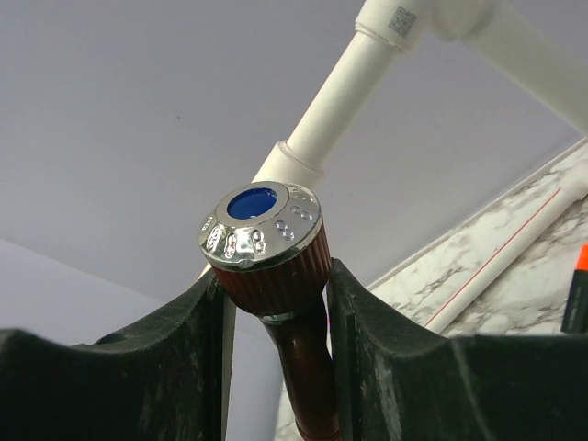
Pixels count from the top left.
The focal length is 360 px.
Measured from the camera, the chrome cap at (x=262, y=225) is 104 mm away.
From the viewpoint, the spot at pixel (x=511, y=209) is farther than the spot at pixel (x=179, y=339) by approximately 473 mm.
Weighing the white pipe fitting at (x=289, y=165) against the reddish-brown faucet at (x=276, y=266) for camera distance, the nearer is the reddish-brown faucet.
